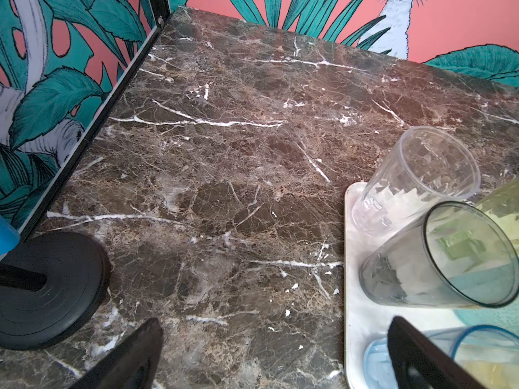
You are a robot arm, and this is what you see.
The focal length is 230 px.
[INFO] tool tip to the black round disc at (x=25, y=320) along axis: 9.0 centimetres
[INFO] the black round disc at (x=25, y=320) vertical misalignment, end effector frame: Down 11.7 centimetres
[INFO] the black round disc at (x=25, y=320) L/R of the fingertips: Left
